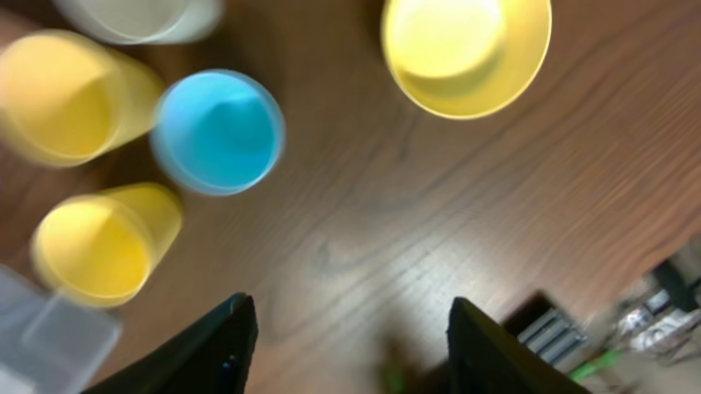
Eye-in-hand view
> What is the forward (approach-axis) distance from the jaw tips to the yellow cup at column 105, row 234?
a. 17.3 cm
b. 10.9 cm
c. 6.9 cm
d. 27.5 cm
a
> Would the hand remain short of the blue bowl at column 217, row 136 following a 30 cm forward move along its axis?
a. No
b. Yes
a
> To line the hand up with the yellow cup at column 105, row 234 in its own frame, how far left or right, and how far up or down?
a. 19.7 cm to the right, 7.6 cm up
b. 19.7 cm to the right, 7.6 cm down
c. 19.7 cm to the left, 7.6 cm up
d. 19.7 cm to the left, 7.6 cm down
d
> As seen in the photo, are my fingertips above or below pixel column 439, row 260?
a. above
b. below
b
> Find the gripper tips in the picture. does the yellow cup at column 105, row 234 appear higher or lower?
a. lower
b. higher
b
